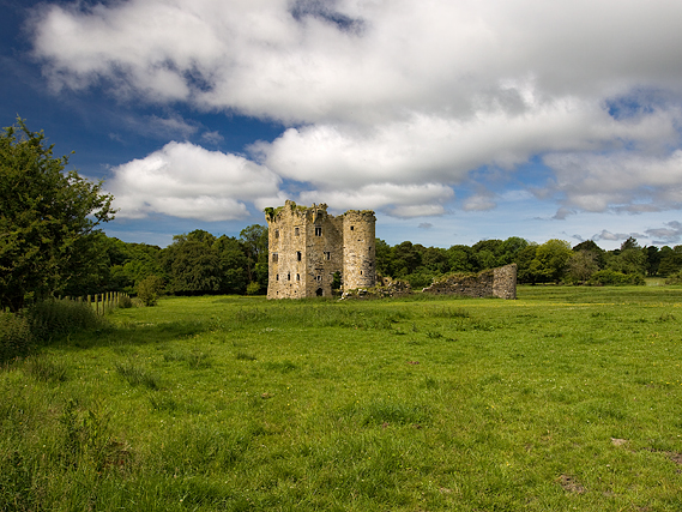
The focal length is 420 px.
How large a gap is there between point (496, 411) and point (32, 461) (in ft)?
22.9

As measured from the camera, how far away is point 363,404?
25.6ft

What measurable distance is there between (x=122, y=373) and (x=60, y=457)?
523cm

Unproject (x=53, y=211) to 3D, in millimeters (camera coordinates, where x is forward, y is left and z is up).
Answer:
(15965, 10960, 1681)

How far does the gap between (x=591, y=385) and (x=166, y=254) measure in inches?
3001

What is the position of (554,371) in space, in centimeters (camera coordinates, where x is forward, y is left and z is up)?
(1022, -524, -283)

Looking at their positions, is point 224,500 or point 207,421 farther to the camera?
point 207,421

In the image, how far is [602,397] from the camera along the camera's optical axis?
26.5ft

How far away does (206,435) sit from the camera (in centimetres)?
631

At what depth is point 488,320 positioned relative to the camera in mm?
20466

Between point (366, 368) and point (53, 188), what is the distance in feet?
45.1

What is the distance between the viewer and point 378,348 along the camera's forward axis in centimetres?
1404

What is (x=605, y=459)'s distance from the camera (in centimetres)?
573

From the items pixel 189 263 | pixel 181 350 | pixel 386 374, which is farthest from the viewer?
pixel 189 263

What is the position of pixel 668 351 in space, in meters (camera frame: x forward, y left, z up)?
(11.62, -9.14, -2.69)

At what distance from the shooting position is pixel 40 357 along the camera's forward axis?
36.8ft

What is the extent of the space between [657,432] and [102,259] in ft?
65.0

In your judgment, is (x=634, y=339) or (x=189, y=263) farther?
(x=189, y=263)

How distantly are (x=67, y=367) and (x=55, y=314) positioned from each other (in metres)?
7.04

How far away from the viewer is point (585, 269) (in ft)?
258

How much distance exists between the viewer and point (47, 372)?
32.3 feet

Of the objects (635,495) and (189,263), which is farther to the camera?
(189,263)

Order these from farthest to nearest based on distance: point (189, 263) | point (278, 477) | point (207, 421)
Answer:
1. point (189, 263)
2. point (207, 421)
3. point (278, 477)
